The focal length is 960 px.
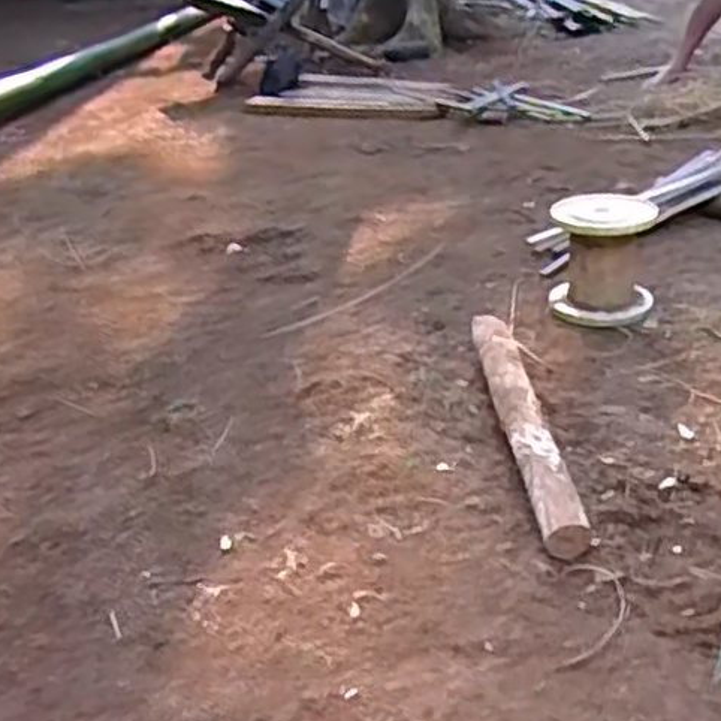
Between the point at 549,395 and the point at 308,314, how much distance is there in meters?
0.61

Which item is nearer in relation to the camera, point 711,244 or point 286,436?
point 286,436

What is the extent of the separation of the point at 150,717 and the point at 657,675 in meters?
0.55

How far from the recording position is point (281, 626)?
46.48 inches

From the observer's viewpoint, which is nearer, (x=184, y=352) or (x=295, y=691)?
(x=295, y=691)

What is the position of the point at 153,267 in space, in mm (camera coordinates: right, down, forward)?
(-492, -222, 2300)

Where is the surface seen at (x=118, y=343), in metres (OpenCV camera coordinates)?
(-0.479, -0.034, 1.927)

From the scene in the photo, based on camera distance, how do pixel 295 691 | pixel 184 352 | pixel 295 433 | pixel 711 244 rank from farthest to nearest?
1. pixel 711 244
2. pixel 184 352
3. pixel 295 433
4. pixel 295 691

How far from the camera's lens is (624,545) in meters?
1.25

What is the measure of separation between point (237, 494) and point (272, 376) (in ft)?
1.22

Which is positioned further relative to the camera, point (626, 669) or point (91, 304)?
point (91, 304)

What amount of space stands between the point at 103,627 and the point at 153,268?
125.0 cm

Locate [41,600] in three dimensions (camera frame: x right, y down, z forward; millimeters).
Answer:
(-399, 300, 1225)

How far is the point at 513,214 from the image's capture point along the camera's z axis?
2395mm

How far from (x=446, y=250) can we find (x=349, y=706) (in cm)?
138.4

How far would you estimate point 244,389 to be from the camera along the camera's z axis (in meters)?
1.72

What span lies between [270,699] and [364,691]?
0.340 feet

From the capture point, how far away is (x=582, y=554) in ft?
4.05

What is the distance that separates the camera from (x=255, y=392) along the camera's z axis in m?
1.70

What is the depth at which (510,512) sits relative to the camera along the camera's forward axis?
133.5 cm

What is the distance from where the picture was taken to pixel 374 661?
1.11 metres

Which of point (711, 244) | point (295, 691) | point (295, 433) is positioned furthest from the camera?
point (711, 244)

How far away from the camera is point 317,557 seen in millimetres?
1290
